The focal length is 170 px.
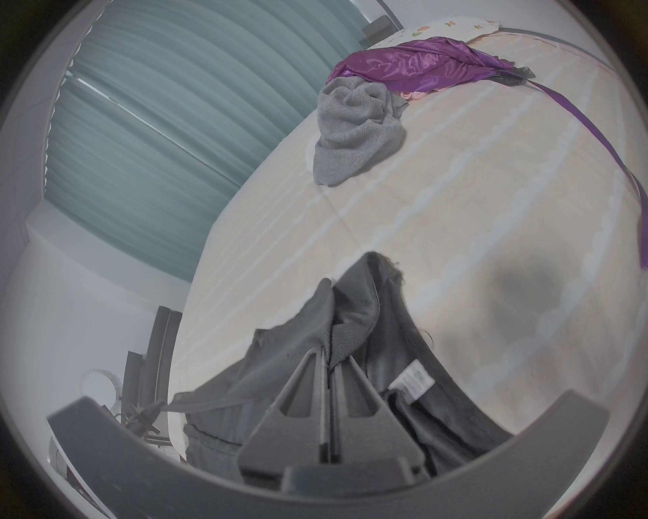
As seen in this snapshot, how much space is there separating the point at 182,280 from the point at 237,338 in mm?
2570

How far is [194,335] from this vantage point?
0.46 metres

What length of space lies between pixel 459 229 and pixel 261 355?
25.8 cm

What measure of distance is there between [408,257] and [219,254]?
68.2cm

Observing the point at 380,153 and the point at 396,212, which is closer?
the point at 396,212

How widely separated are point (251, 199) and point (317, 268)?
0.59 meters

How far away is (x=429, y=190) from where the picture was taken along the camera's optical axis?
6.28 inches

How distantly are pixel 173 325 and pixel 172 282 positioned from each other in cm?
66.6

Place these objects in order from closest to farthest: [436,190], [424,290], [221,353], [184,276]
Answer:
[424,290] → [436,190] → [221,353] → [184,276]

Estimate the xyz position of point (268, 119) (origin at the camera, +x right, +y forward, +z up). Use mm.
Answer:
(-402, 1030, 1021)

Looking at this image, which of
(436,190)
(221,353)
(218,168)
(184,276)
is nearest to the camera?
(436,190)

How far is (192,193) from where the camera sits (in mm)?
1263

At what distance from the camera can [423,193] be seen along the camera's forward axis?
0.537ft

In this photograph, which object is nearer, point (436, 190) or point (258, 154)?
point (436, 190)

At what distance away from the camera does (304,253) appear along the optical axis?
254mm

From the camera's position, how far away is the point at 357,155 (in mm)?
228

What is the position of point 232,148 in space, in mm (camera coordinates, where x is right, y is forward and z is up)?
(-695, 1110, 853)

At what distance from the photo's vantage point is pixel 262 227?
0.42 metres

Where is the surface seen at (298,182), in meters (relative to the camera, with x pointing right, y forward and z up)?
(-0.058, 0.393, 0.182)

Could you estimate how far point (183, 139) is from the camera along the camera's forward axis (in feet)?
3.10

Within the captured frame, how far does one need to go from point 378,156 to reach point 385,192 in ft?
0.22

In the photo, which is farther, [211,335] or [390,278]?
[211,335]

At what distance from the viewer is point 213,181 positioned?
4.092 ft
